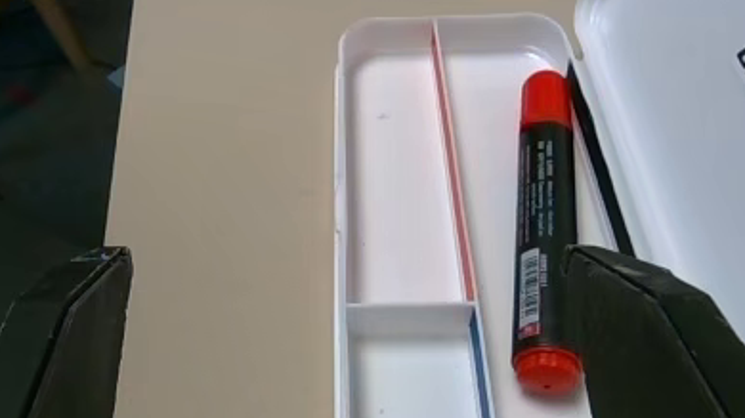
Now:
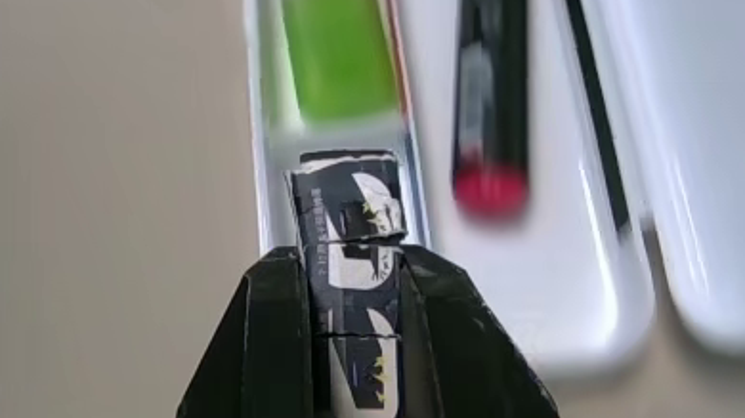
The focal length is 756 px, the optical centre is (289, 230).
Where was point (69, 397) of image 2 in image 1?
out of view
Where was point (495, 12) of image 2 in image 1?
[549, 222]
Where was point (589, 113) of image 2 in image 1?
hidden
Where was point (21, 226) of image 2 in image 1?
[123, 373]
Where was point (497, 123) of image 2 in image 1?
[552, 308]
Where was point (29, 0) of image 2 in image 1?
[154, 196]
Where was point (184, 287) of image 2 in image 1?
out of view
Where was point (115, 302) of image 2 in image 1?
out of view
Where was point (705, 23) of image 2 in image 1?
[731, 233]
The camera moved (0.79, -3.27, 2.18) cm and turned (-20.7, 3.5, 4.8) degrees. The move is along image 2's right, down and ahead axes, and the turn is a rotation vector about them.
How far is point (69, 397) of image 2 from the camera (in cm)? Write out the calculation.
Match in image 1: out of view, so can't triangulate
Depth: about 18.1 cm
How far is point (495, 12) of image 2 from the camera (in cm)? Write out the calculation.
Match in image 1: (549, 222)
Lens distortion: small
With the camera's turn undone = (549, 222) rotated by (20.7, -3.5, -4.8) degrees = (502, -84)
Shift in y = -84 - 12 = -96 px
Pixels from centre = -84 - 230 = -314 px
Depth = (focal length * move down - pixels from centre * move ahead) / shift = (756 * (-3.27) - (-314) * 2.18) / (-96) = (-2472.12 - (-684.52)) / (-96) = -1787.6 / (-96) = 18.6 cm
